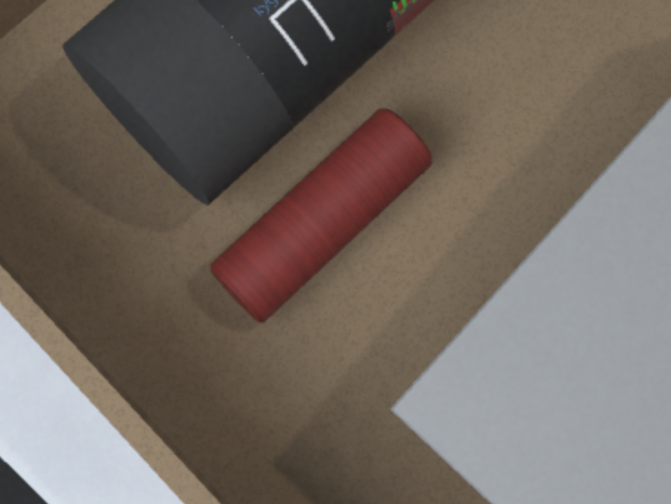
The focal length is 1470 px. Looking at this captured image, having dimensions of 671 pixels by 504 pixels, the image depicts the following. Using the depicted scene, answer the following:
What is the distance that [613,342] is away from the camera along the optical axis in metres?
0.436

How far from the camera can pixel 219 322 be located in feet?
1.778

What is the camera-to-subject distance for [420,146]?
1.734ft

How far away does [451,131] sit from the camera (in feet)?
1.824

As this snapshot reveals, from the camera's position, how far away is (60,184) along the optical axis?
557 mm

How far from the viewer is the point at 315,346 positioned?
0.538 meters

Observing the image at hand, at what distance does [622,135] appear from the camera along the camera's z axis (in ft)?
1.814
